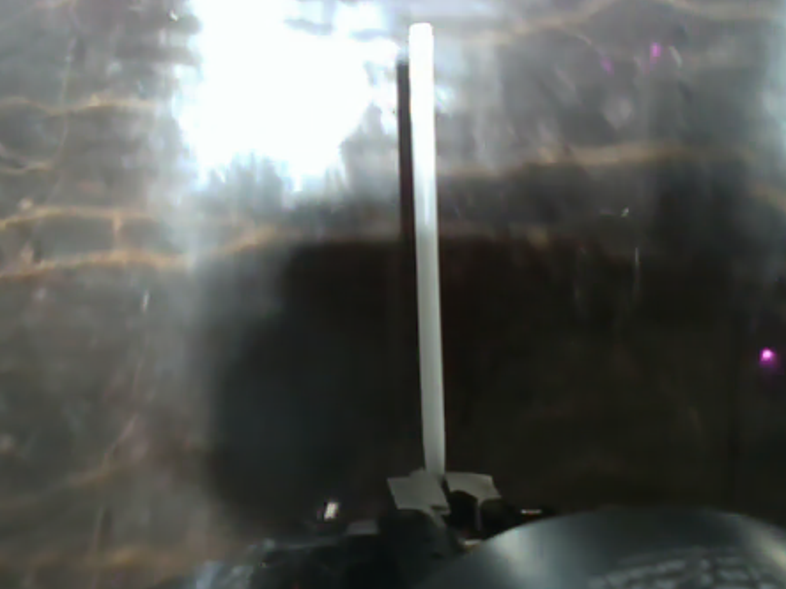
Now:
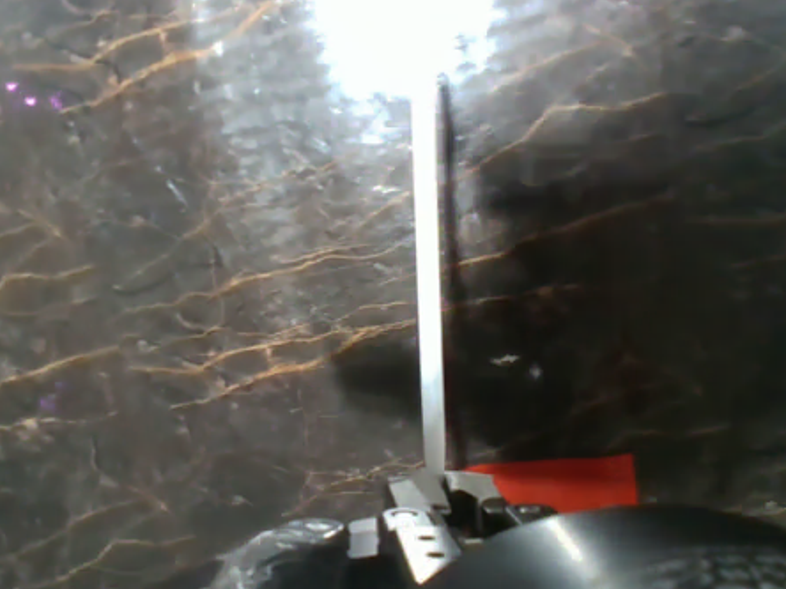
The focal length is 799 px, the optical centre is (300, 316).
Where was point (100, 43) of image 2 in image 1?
[23, 204]
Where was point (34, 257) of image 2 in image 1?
out of view
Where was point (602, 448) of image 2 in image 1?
out of view
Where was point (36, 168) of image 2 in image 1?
out of view
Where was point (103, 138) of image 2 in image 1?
out of view
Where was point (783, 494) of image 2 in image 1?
out of view
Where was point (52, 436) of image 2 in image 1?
out of view
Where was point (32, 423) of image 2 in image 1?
out of view
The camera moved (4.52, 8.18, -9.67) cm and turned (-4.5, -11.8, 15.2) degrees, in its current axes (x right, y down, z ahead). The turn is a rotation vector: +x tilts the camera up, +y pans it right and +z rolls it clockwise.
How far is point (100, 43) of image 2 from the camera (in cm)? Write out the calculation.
Same point in image 1: (23, 204)
Lens distortion: small
Without the rotation = (23, 204) rotated by (4.5, 11.8, -15.2) degrees = (167, 200)
Shift in y = 200 − 43 = 157 px
Pixels from centre = 200 − 316 = -116 px
Depth = (focal length × move down − pixels from centre × move ahead) ÷ shift = (799 × 8.18 − (-116) × (-9.67)) ÷ 157 = (6535.82 − 1121.72) ÷ 157 = 5414.1 ÷ 157 = 34.5 cm
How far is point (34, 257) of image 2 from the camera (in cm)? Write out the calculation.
Same point in image 1: out of view, so can't triangulate
Depth by eye ≈ 38.2 cm
